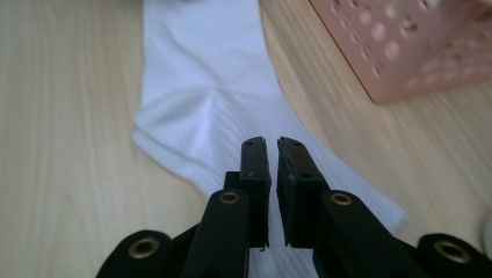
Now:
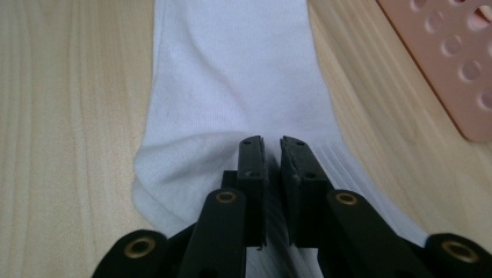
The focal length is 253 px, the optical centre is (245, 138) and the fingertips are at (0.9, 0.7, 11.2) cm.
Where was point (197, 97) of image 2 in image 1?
[178, 73]
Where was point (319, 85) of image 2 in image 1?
[268, 64]
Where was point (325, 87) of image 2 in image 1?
[272, 66]
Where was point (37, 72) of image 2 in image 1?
[53, 58]
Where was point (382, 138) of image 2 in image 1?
[313, 101]
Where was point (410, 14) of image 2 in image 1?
[333, 16]
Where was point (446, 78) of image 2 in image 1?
[356, 59]
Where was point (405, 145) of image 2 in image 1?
[329, 105]
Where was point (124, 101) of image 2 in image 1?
[121, 78]
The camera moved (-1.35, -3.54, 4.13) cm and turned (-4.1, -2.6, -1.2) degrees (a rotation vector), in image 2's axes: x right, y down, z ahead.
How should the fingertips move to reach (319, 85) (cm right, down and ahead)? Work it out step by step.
Match in image 1: (268, 64)
Lens distortion: small
Without the rotation = (268, 64) rotated by (4.1, 2.6, 1.2) degrees = (282, 44)
Shift in y = 44 − 85 = -41 px
Pixels from centre = 44 − 138 = -94 px
Depth = (focal length × move down − pixels from centre × move ahead) ÷ shift = (253 × (-3.54) − (-94) × 4.13) ÷ (-41) = (-895.62 − (-388.22)) ÷ (-41) = -507.4 ÷ (-41) = 12.4 cm
Right of the camera = (x − centre x) × depth ÷ focal length = (319 − 245) × 12.4 ÷ 253 = 3.6 cm
Down from the camera = (y − centre y) × depth ÷ focal length = (85 − 138) × 12.4 ÷ 253 = -2.6 cm
Offset = (right, down, depth) − fingertips = (3.6, -2.6, 12.4) − (0.9, 0.7, 11.2) = (2.7, -3.3, 1.2) cm
Between the fingers? no
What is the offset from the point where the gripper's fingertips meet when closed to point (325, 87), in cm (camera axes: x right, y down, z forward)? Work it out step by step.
Match in image 1: (272, 66)
Lens distortion: small
Without the rotation = (272, 66) rotated by (4.1, 2.6, 1.2) degrees = (286, 46)
Shift in y = 46 − 87 = -41 px
Pixels from centre = 46 − 138 = -92 px
Depth = (focal length × move down − pixels from centre × move ahead) ÷ shift = (253 × (-3.54) − (-92) × 4.13) ÷ (-41) = (-895.62 − (-379.96)) ÷ (-41) = -515.66 ÷ (-41) = 12.6 cm
Right of the camera = (x − centre x) × depth ÷ focal length = (325 − 245) × 12.6 ÷ 253 = 4.0 cm
Down from the camera = (y − centre y) × depth ÷ focal length = (87 − 138) × 12.6 ÷ 253 = -2.5 cm
Offset = (right, down, depth) − fingertips = (4.0, -2.5, 12.6) − (0.9, 0.7, 11.2) = (3.1, -3.2, 1.4) cm
Between the fingers? no
